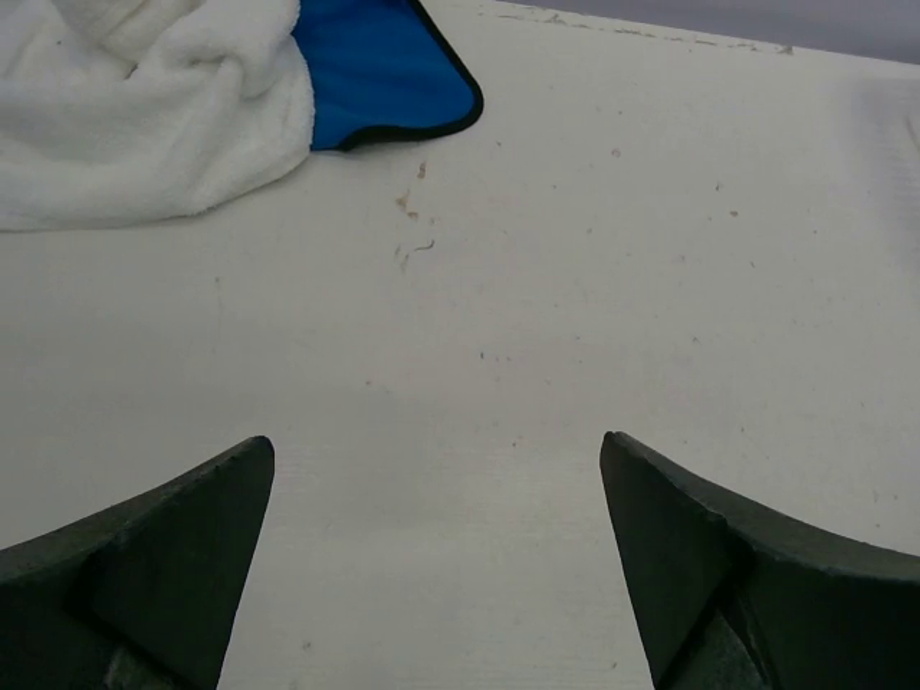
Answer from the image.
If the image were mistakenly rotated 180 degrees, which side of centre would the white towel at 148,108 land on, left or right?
Right
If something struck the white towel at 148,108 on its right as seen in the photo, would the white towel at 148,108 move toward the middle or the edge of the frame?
The edge
